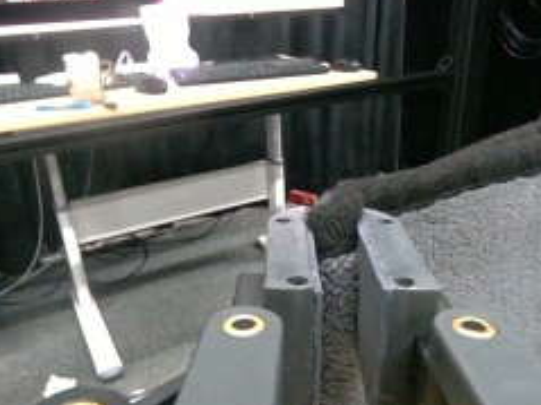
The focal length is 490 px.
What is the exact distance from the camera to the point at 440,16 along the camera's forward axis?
134.1 centimetres

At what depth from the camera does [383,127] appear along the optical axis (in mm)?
2508

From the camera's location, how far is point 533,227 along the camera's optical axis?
0.129m

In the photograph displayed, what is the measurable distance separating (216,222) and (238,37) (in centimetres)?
79.1

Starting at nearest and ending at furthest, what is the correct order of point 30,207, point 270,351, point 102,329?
point 270,351, point 102,329, point 30,207

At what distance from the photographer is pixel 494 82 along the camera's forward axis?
138.9 centimetres

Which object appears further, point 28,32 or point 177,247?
point 177,247

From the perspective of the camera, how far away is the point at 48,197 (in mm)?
1782

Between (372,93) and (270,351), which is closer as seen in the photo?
(270,351)

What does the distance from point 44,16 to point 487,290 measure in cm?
147.1

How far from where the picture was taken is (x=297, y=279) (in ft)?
0.264

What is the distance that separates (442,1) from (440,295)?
143.5cm

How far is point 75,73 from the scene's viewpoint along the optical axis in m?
1.106

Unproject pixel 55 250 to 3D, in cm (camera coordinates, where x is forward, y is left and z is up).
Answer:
(186.1, 81.0, -18.1)

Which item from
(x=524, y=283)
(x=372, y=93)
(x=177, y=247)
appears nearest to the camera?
(x=524, y=283)

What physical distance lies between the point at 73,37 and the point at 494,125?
127.3 centimetres

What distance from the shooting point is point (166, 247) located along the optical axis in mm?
2026

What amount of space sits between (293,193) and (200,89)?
116.4 centimetres

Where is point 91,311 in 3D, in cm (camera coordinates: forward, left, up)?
(157.4, 57.3, -35.0)

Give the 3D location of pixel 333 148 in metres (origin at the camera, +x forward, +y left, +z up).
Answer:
(2.444, -0.315, 0.267)

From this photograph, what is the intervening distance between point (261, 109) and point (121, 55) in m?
0.672

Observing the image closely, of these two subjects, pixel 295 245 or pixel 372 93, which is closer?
pixel 295 245

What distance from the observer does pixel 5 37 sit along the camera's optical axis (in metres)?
1.298
